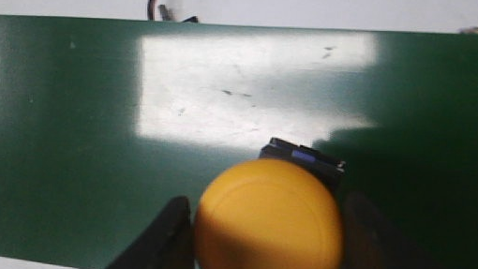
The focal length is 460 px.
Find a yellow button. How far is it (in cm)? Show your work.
Pixel: (268, 224)
Opposite edges: (195, 237), (341, 237)
Apparent size = 341 − 195 = 146 px
True size ≈ 3.4 cm
Distance from the camera = focal length × true size ÷ apparent size = 460 × 3.4 ÷ 146 = 10.7 cm
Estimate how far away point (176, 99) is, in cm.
26.7
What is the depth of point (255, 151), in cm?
25.6
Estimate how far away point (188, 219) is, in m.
0.10
